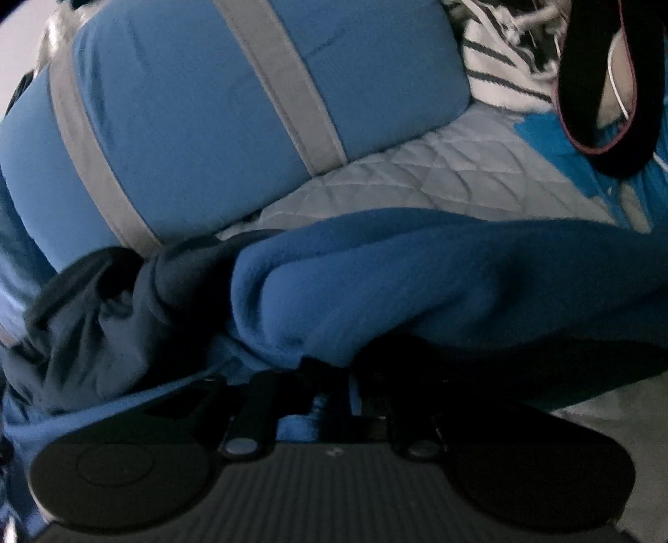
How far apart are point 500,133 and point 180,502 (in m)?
0.331

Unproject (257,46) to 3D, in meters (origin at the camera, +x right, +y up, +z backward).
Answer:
(-0.069, 0.211, -0.210)

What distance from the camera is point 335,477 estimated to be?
0.047 m

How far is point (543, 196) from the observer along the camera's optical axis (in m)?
0.193

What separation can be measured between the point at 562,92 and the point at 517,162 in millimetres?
81

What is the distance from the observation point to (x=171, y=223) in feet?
0.947

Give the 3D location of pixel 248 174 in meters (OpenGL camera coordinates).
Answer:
(-0.084, 0.105, -0.278)

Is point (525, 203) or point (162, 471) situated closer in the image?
point (162, 471)

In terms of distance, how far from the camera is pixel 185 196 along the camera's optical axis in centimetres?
27.5

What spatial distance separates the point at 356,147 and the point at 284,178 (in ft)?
0.250

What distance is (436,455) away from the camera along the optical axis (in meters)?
0.052

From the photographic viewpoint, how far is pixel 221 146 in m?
0.256

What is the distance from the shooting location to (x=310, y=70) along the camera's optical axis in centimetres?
23.0

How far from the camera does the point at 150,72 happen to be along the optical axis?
0.202 meters

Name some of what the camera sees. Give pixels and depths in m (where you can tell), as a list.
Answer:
- black strap (606, 84)
- bed (439, 176): 0.243 m
- fleece garment (418, 284)

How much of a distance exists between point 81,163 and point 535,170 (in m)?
0.438

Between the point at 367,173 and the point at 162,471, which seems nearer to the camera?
the point at 162,471

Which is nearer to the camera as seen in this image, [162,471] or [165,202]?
[162,471]
